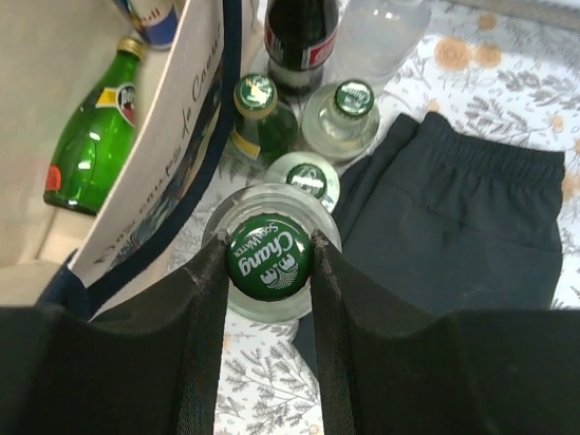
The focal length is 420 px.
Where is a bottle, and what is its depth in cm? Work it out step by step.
Pixel: (96, 139)
Opposite edges: (67, 208), (139, 41)
Apparent size = sqrt((139 - 67)**2 + (208 - 41)**2) = 182 px
Actual size ~ 18.5 cm
Distance = focal length * actual size / apparent size = 420 * 18.5 / 182 = 42.7 cm
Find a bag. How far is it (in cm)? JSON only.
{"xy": [31, 29], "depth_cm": 33.2}
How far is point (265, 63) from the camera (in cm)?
45.8
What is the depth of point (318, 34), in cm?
30.2
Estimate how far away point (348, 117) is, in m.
0.288
